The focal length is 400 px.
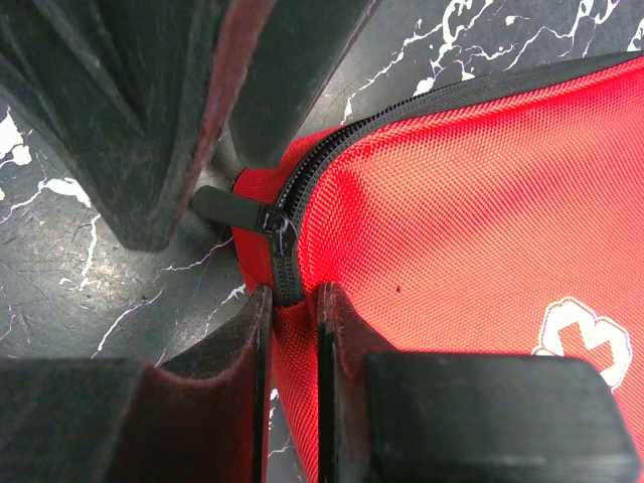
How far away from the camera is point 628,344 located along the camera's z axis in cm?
19.1

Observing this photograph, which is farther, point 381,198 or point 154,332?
point 154,332

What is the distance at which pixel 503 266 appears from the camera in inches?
6.62

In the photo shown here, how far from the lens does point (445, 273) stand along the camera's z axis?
16.1cm

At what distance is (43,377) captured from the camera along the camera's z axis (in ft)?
0.103

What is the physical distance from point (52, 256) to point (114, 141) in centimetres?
13.9

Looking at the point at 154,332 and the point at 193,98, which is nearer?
the point at 193,98

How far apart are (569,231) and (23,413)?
0.194 m

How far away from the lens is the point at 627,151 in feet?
0.546

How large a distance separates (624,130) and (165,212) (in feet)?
0.600

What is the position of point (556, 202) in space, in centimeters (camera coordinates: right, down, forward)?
(9.8, -1.8, 16.5)

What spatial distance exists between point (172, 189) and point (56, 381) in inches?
1.96

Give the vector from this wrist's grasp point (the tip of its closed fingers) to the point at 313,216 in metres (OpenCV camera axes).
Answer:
(0.005, -0.026, -0.020)

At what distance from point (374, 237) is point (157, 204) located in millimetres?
84

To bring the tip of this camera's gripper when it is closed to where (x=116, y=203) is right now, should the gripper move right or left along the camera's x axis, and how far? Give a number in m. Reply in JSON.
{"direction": "left", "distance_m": 0.036}

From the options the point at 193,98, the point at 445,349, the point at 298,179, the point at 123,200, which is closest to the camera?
the point at 193,98

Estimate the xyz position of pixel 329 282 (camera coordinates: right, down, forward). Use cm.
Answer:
(0.2, 1.3, 13.8)

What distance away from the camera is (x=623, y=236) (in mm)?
182

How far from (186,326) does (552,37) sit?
29.5cm

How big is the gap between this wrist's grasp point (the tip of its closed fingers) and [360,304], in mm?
24

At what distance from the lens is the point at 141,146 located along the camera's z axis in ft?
0.234

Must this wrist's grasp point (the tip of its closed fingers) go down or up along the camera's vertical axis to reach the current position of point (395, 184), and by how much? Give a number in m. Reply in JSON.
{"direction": "up", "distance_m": 0.038}

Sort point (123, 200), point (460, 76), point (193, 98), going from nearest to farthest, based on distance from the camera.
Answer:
point (193, 98) < point (123, 200) < point (460, 76)

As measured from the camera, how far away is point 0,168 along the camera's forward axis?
6.60 inches

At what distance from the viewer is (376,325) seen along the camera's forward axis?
15.8 cm

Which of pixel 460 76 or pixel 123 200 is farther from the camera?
pixel 460 76

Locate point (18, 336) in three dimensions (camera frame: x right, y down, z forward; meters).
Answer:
(-0.141, 0.042, 0.181)
